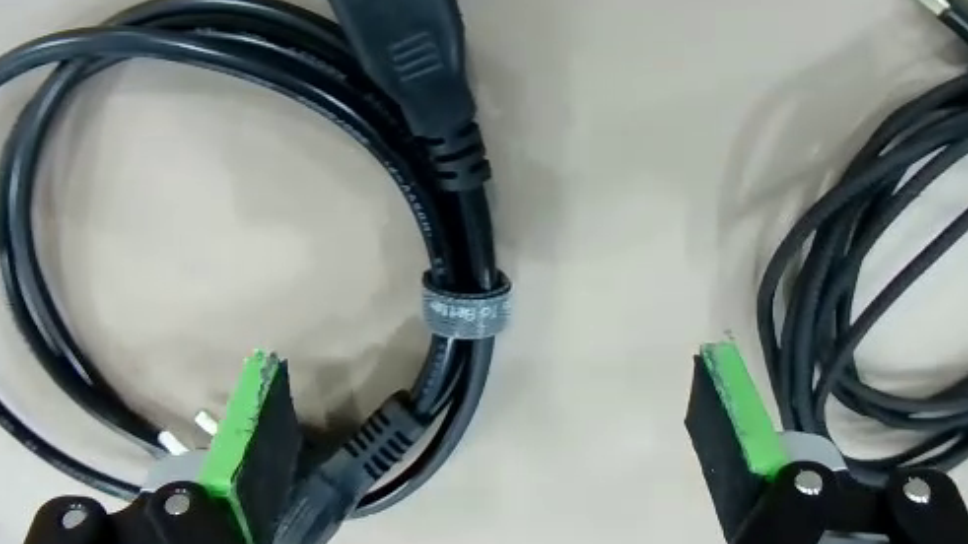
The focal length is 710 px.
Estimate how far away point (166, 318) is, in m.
0.18
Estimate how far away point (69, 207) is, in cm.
16.6
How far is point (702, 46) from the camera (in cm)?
15.7
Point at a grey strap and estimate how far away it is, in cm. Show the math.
Location: (452, 314)
Opposite edges: (424, 305), (509, 305)
Size in pixels = 509 - 424 = 85 px
Real size: about 2.0 cm
Distance = focal length * real size / size in pixels = 710 * 2.0 / 85 = 16.7 cm
